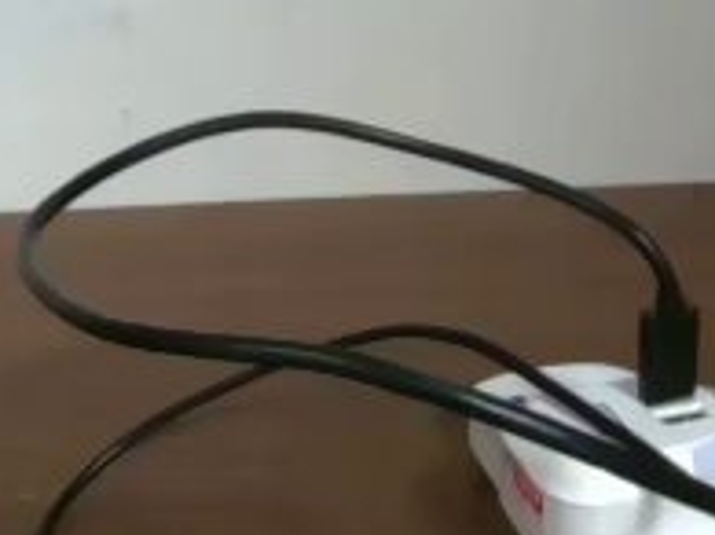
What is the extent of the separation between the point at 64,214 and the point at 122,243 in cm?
5.4

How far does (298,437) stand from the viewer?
431 millimetres

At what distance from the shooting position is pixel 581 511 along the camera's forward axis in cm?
32.2

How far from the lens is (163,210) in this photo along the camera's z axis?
621 millimetres

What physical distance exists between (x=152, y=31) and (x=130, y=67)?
22 millimetres

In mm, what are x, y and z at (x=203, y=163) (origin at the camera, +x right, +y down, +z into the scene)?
(-81, -54, 617)

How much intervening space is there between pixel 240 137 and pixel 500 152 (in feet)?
0.436

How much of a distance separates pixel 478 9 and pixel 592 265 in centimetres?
13.8

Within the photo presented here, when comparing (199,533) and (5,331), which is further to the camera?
(5,331)

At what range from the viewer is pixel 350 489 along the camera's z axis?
0.404 metres

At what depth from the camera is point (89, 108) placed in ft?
1.971

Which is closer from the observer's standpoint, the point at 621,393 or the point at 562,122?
the point at 621,393

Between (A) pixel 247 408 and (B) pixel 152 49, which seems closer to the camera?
(A) pixel 247 408

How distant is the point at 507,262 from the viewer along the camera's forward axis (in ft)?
1.836

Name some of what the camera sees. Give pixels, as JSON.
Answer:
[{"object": "charger", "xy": [258, 360]}]

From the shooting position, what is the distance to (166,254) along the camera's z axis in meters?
0.571

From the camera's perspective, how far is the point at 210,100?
1.981ft

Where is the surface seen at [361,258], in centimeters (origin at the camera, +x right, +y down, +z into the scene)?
(0.0, -0.4, 56.6)
